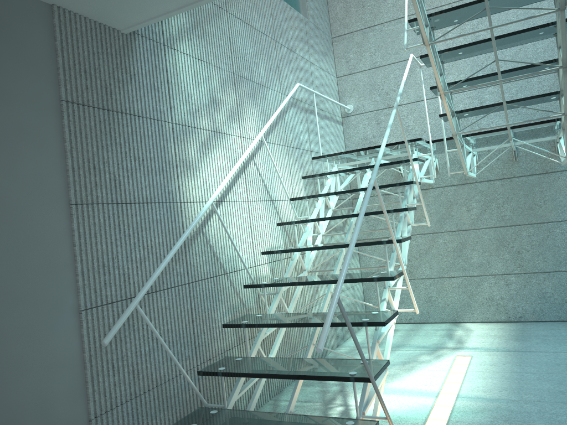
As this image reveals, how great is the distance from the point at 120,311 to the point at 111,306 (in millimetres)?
51

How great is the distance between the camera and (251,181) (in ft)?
10.2

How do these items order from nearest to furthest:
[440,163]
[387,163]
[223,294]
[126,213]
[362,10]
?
[126,213], [223,294], [387,163], [440,163], [362,10]

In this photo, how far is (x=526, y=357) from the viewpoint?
3205 millimetres

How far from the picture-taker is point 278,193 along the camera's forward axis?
3.42m

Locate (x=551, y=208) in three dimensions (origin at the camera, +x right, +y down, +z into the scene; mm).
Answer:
(2190, 110, 4014)

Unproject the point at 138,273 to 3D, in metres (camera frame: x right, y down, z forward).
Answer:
(-0.63, 0.34, 2.13)

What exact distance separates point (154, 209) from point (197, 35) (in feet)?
3.64

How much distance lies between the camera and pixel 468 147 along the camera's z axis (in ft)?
12.1

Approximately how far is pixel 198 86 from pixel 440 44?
8.64 feet

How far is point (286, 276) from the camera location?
2882 millimetres

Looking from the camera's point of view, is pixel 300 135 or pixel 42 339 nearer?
pixel 42 339

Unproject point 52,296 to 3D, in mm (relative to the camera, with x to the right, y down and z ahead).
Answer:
(-827, 364, 1761)

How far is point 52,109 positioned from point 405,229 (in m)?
2.04

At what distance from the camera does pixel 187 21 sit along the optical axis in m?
2.71

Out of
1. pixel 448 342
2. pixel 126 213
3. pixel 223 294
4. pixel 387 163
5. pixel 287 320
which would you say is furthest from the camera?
pixel 448 342

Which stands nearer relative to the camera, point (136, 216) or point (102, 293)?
point (102, 293)

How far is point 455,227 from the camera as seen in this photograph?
14.3 feet

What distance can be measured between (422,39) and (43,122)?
187 cm

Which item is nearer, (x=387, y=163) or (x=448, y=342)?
(x=387, y=163)

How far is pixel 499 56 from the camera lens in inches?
165

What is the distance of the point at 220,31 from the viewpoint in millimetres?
3004

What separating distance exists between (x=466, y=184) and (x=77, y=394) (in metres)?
3.55
